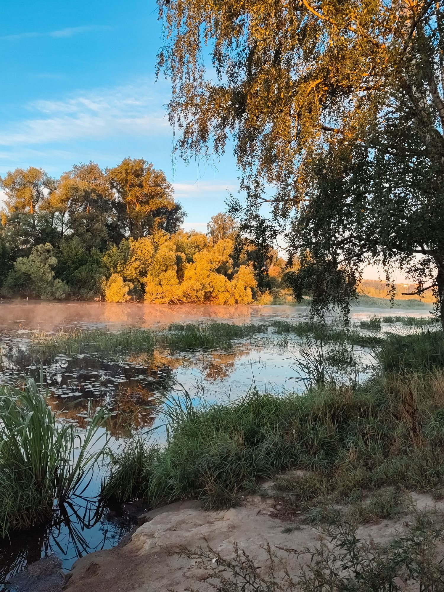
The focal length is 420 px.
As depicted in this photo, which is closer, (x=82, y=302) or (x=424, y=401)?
(x=424, y=401)

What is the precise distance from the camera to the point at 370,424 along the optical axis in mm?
4695

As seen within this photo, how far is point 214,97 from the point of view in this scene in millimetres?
7621

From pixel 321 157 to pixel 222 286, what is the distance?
1305 inches

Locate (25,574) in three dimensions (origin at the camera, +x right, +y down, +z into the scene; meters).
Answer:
(-1.51, 2.14, 3.21)

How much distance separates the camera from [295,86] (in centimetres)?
693

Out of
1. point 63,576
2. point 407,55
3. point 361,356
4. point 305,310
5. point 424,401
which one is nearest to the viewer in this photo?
point 63,576

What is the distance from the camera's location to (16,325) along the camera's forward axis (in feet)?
59.7

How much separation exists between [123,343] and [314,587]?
12601mm

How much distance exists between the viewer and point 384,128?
5.94 m

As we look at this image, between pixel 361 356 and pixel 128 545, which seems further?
pixel 361 356

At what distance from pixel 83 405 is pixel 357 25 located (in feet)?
24.6

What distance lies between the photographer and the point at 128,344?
13.7 meters

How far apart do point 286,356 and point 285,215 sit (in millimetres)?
5670

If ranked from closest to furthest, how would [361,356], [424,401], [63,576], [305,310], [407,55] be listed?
[63,576] → [424,401] → [407,55] → [361,356] → [305,310]

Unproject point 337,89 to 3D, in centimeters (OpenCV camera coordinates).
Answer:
(201, -358, 726)

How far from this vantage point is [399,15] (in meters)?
6.35

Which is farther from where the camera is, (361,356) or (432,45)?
(361,356)

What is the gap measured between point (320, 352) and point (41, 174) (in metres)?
32.5

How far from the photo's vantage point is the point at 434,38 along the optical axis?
576cm

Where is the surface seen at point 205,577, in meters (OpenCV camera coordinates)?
(-0.10, 1.75, 2.61)

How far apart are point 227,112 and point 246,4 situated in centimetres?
169

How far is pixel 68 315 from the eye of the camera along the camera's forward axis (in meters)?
23.6
